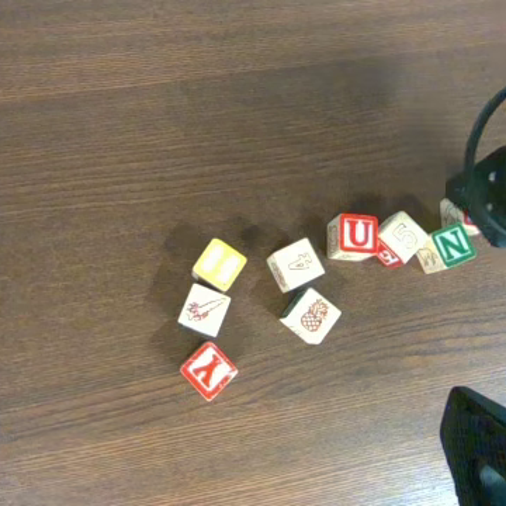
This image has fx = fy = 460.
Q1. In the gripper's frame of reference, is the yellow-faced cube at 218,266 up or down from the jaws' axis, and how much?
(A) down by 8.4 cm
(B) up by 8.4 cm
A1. (A) down by 8.4 cm

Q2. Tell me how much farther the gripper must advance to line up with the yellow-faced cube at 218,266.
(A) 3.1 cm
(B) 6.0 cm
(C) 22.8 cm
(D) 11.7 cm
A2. (C) 22.8 cm

